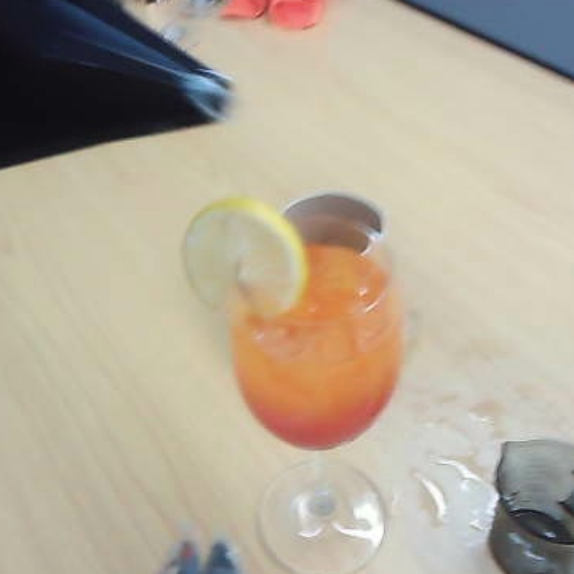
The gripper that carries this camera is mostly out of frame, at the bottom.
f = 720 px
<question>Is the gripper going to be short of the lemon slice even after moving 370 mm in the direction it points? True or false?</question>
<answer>false</answer>
